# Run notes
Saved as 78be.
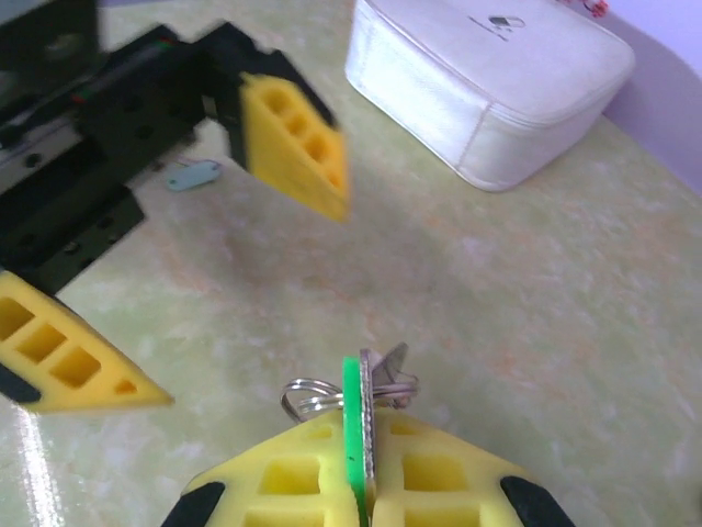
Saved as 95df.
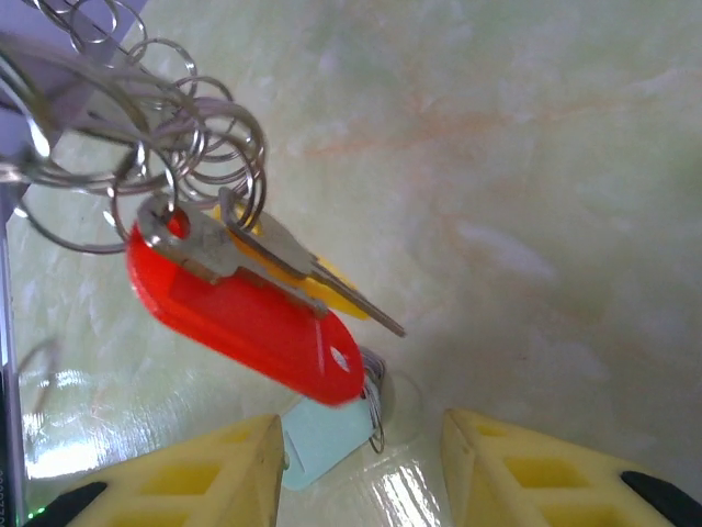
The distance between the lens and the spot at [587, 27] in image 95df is 11 cm.
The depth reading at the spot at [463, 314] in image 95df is 12 cm.
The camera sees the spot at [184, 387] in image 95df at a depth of 18 cm.
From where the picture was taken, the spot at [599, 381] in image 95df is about 10 cm away.
